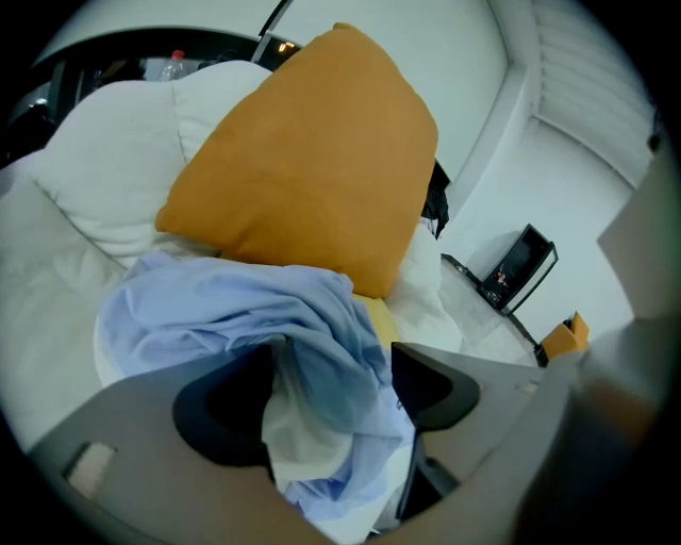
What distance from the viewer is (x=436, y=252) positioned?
40.8cm

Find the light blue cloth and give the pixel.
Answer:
(234, 310)

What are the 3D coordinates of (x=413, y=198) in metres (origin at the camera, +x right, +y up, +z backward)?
(0.139, 0.136, -0.268)

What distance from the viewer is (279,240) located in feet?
0.595

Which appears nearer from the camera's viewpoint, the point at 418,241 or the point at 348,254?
the point at 348,254

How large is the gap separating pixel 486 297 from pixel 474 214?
3.358ft

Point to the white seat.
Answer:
(53, 310)

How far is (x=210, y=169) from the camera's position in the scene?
11.7 cm

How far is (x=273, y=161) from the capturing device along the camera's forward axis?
0.140 metres

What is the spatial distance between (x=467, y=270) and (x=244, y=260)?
2710 millimetres

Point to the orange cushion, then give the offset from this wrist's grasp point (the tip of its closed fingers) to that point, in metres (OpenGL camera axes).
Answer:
(310, 160), offset (-0.039, 0.176, -0.044)

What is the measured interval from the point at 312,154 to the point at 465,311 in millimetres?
1398

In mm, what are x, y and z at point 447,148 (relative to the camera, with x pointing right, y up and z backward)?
(800, 907, -874)

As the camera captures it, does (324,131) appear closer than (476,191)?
Yes

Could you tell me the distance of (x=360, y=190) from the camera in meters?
0.197

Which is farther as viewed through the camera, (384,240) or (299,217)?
(384,240)

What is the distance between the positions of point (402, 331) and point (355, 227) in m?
0.205

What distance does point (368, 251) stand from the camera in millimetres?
247

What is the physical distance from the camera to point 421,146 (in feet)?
0.821

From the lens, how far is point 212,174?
0.119m
